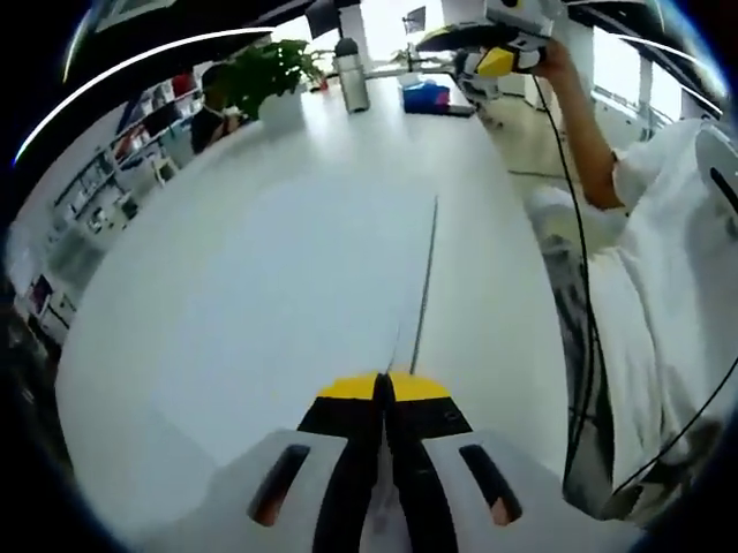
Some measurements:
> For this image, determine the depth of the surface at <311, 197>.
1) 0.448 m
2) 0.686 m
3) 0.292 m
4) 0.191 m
3)
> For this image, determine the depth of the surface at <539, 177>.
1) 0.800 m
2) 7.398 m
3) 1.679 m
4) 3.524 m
3)
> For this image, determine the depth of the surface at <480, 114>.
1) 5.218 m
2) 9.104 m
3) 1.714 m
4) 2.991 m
4)
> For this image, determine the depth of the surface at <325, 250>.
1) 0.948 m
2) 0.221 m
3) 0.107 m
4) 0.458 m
2)
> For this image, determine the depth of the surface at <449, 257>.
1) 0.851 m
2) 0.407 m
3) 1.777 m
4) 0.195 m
4)
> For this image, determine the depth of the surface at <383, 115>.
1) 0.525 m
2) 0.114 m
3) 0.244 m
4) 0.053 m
1)
